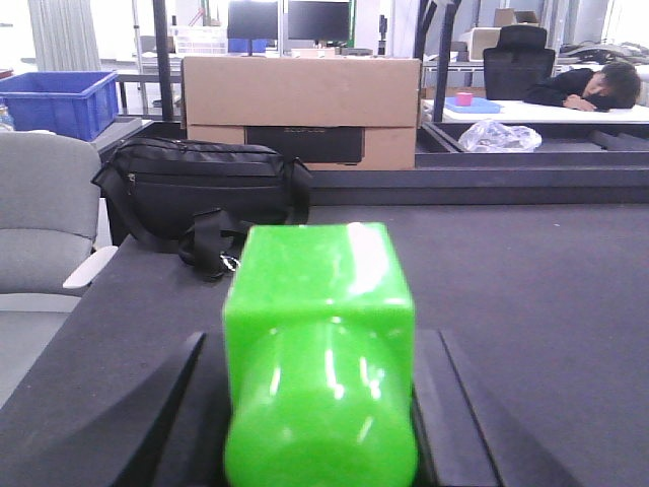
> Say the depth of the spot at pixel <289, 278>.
The z-distance from the camera to the spot at pixel <289, 278> is 9.2 cm.
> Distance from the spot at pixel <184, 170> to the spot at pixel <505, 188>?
distance from the spot at pixel <505, 188> to the spot at pixel <184, 170> is roughly 63.2 cm
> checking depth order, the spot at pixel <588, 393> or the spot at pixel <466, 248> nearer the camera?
For the spot at pixel <588, 393> versus the spot at pixel <466, 248>, closer to the camera is the spot at pixel <588, 393>.
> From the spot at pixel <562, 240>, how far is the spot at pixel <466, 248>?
The 3D distance between the spot at pixel <562, 240> and the spot at pixel <466, 248> comes to 17.7 cm.
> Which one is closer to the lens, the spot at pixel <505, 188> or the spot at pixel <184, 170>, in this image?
Comparing how far the spot at pixel <505, 188> and the spot at pixel <184, 170> are from the camera, the nearer is the spot at pixel <184, 170>.
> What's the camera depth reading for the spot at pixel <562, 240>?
The camera sees the spot at pixel <562, 240> at a depth of 87.4 cm.
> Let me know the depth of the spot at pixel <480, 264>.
Looking through the camera, the spot at pixel <480, 264> is about 78.6 cm away.
